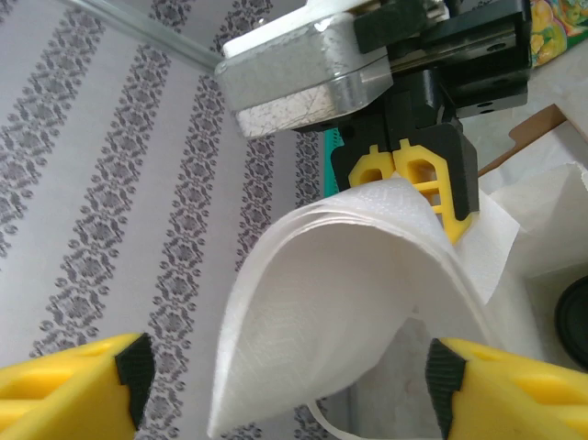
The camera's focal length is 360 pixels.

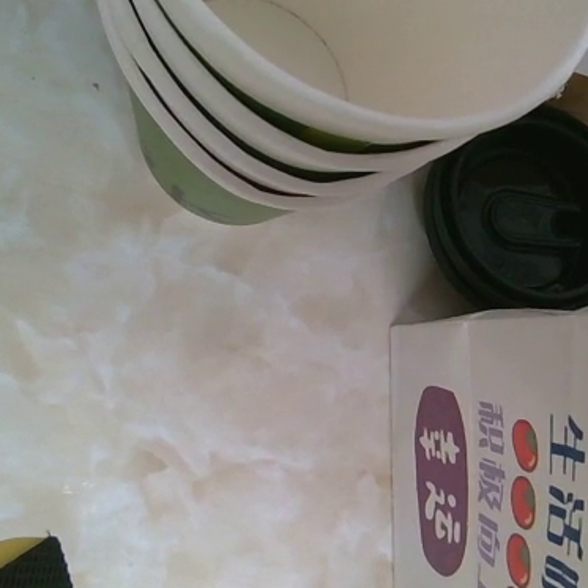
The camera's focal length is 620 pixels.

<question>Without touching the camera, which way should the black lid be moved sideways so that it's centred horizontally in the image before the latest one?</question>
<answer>left</answer>
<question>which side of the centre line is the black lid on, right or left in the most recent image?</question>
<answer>right</answer>
